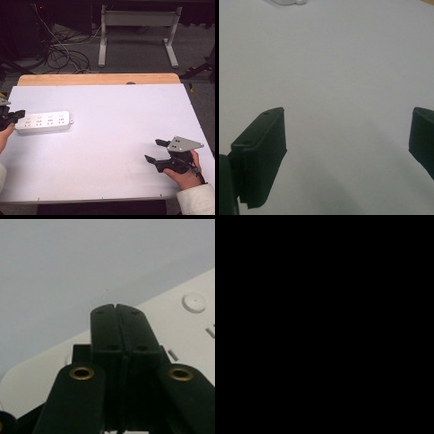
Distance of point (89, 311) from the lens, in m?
0.217
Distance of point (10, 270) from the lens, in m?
0.234
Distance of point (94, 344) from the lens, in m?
0.087
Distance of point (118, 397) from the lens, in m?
0.085
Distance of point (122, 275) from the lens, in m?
0.238
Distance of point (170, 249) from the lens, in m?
0.260
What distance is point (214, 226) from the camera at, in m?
0.281
